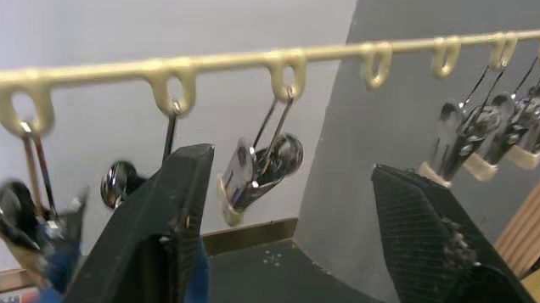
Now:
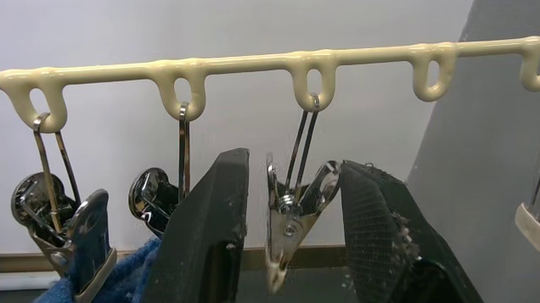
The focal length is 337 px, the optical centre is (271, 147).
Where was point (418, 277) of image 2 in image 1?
on the gripper
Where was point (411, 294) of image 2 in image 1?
on the gripper
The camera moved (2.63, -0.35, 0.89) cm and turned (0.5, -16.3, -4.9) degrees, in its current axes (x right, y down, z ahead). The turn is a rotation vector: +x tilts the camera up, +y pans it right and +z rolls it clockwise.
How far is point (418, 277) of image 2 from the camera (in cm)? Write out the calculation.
Match in image 1: it moves with the camera, so can't triangulate
Depth ≈ 6.4 cm
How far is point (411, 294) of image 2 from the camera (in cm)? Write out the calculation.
Match in image 1: it moves with the camera, so can't triangulate
Depth ≈ 6.4 cm
